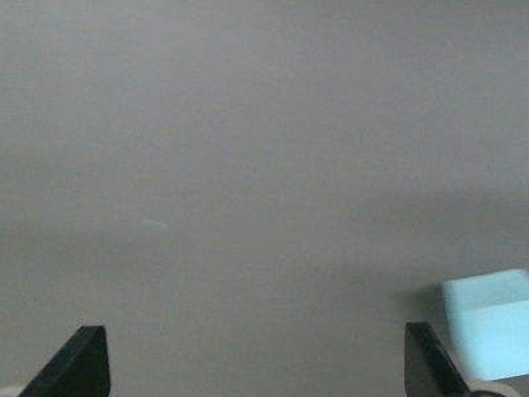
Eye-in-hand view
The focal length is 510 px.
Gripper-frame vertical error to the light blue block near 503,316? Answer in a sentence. For the arm to point straight at the light blue block near 503,316, its up/down shift in gripper coordinates is 73 millimetres down.
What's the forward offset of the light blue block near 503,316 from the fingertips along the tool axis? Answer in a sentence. Along where the gripper points, the separation between its tips and the light blue block near 503,316 is 217 millimetres.
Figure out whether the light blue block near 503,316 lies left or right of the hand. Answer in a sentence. The side of the gripper that the light blue block near 503,316 is on is the right.
